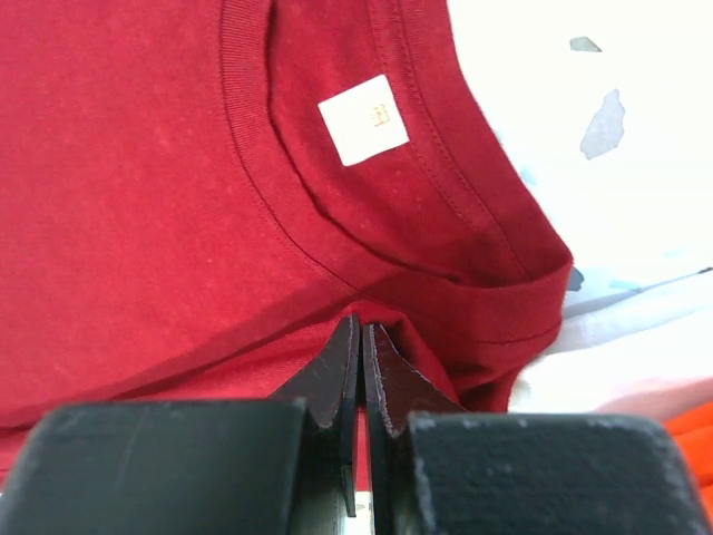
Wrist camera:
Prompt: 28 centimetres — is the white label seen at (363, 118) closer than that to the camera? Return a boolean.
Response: true

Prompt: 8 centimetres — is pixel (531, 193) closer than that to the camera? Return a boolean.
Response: false

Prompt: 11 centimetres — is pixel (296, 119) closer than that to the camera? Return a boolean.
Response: false

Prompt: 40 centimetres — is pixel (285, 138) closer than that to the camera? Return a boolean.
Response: true

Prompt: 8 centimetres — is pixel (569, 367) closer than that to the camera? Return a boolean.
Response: false

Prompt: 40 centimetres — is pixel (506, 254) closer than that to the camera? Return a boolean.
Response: true

